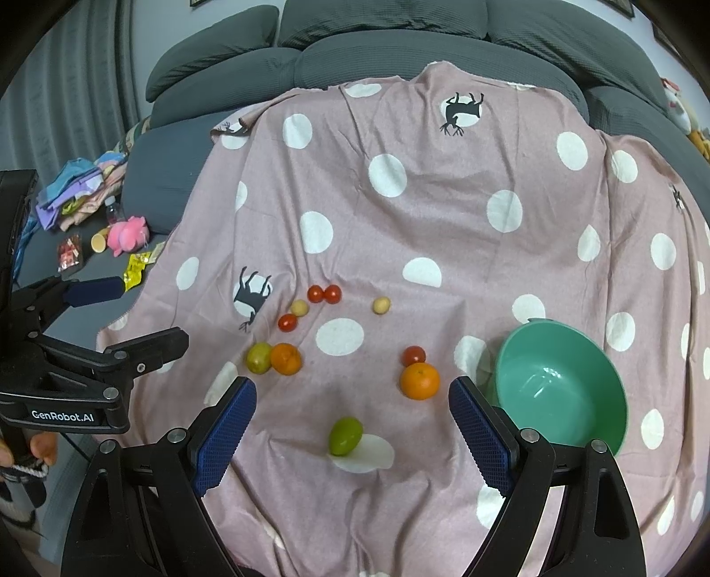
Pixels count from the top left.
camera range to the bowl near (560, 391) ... 29 centimeters.
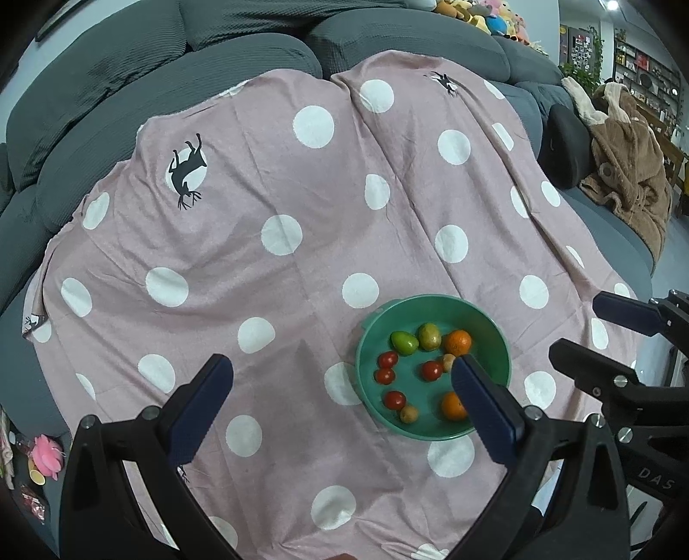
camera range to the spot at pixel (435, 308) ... 38 centimeters.
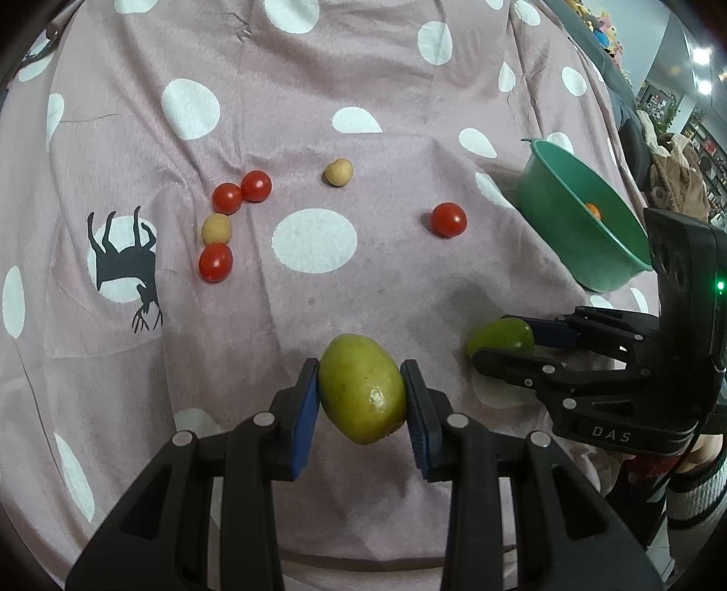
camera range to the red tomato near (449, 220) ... 22 centimeters.
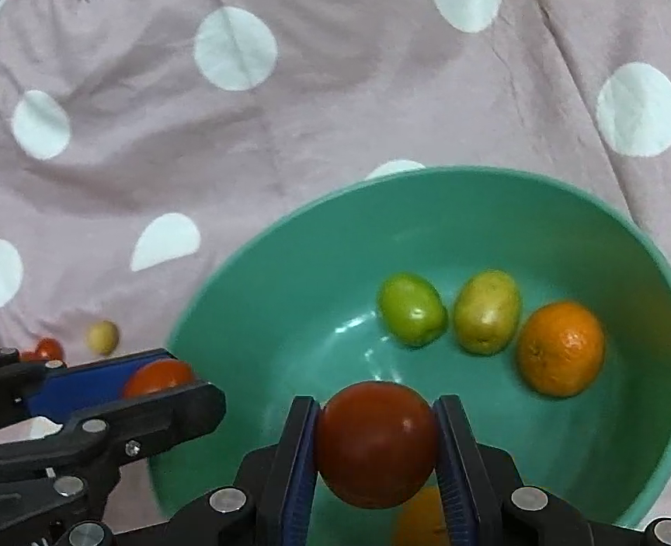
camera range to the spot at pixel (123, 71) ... 35 centimeters.
